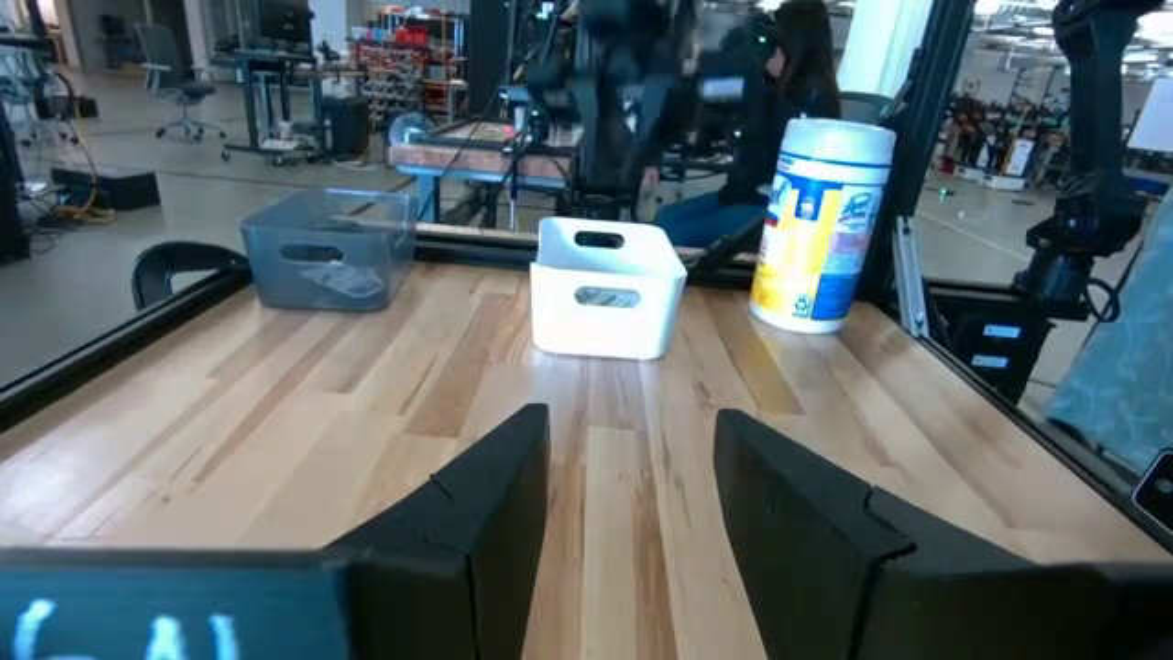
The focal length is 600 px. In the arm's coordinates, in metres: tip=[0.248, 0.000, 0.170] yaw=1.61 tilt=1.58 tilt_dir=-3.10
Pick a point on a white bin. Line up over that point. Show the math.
White bin: at (616, 286)
Spot straight below the gripper: below the image
Gap right in the image ≈ 0.017 m
Gap up in the image ≈ 0.400 m
Image right, in the arm's axes = (cos(yaw), sin(yaw)) = (cos(1.61), sin(1.61)) = (-0.039, 0.999)
Image up, in the arm's axes = (-sin(yaw), cos(yaw)) = (-0.999, -0.039)
Move = gap right × image right + gap up × image up = 0.017 × (-0.039, 0.999) + 0.400 × (-0.999, -0.039) = (-0.400, 0.001) m
New position = tip + move = (0.248, 0.000) + (-0.400, 0.001) = (-0.152, 0.001) m
Distance to move = √((-0.400)² + 0.001²) = 0.400 m
Lined up already (within 0.02 m)? 0.400 ≥ 0.02, so no
